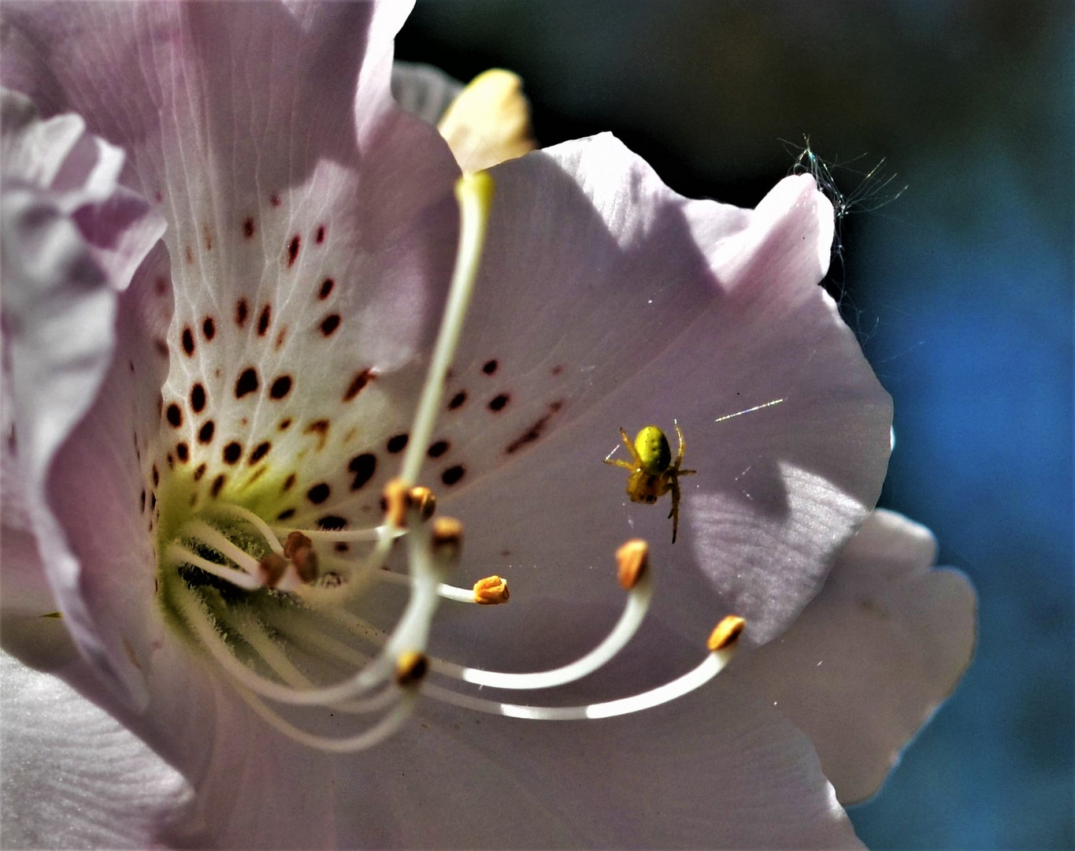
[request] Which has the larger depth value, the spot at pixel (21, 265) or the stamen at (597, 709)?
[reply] stamen at (597, 709)
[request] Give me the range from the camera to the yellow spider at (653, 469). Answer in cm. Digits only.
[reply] 13
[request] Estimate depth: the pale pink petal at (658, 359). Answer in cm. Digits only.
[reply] 13
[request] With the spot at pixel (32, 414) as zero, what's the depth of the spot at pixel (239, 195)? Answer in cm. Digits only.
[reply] 2
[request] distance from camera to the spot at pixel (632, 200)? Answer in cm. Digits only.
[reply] 13
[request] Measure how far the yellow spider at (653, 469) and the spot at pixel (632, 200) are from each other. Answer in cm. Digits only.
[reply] 2
